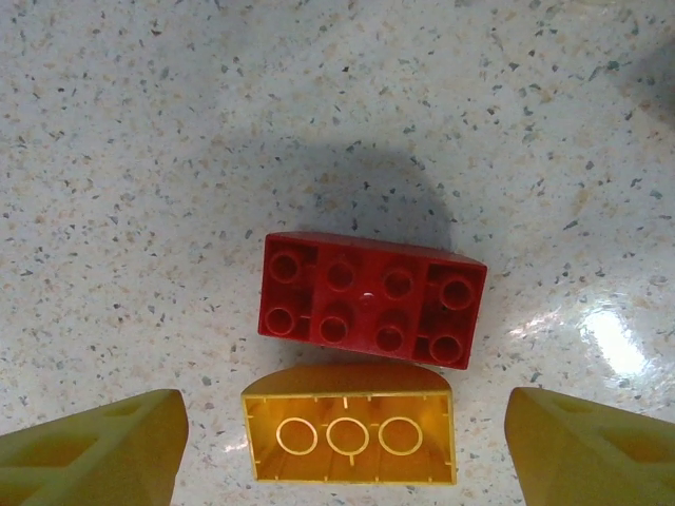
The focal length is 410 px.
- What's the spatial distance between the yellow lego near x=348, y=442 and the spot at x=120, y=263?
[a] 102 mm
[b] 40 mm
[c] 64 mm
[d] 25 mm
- a
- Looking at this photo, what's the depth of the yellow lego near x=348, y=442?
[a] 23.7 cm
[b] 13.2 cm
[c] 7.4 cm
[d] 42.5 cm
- b
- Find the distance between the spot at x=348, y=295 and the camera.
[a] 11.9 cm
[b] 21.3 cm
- a
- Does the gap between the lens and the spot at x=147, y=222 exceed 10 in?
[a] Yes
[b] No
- b
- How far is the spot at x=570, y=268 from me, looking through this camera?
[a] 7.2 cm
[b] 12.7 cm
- b
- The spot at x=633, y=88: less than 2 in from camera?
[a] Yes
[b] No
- b
